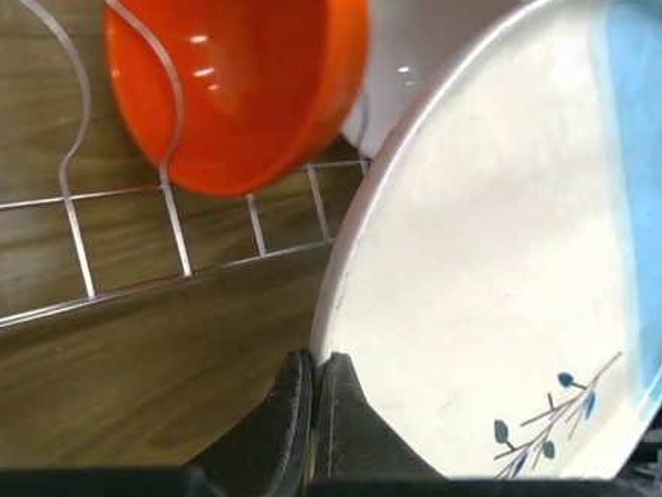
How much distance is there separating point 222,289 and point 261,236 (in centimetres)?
3.9

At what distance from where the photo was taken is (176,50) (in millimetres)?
257

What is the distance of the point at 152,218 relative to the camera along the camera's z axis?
28.0 centimetres

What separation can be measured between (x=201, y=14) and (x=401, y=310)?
16.2 centimetres

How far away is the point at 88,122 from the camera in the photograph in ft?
0.885

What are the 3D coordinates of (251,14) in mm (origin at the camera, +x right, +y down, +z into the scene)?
(-32, -93, 245)

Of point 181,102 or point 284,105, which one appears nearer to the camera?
point 284,105

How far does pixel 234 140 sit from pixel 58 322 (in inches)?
4.05

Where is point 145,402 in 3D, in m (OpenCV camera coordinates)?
(-0.082, 0.067, 0.259)

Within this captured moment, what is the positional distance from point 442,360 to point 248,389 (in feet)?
0.475

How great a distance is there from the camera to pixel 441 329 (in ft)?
0.568

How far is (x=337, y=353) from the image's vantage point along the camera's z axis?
0.473ft

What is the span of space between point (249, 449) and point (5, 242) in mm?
193

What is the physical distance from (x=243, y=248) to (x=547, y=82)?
0.182 meters

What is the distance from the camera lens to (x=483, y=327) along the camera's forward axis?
0.185 metres

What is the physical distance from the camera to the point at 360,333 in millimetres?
155

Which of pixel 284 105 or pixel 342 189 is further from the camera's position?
pixel 342 189

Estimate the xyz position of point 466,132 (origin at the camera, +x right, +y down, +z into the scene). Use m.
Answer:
(0.036, -0.030, 0.158)

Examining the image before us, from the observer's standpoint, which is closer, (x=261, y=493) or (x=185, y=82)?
(x=261, y=493)

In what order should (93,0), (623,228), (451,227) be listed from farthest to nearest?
(93,0) > (623,228) > (451,227)

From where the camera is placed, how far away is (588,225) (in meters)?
0.204

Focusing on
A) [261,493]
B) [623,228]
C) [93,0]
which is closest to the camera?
[261,493]

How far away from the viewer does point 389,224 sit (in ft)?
0.496
